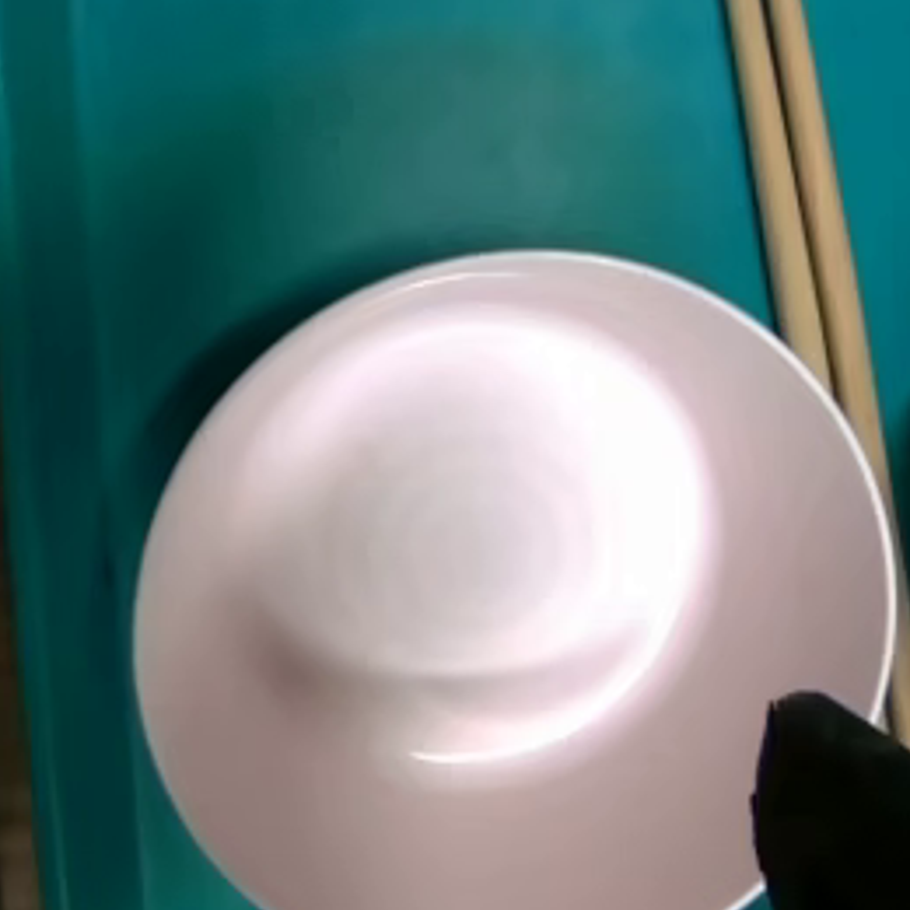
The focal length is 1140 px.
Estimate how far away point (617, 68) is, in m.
0.21
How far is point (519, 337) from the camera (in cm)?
21.2
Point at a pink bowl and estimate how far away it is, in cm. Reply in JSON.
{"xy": [512, 593], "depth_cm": 22.1}
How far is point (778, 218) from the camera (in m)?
0.21
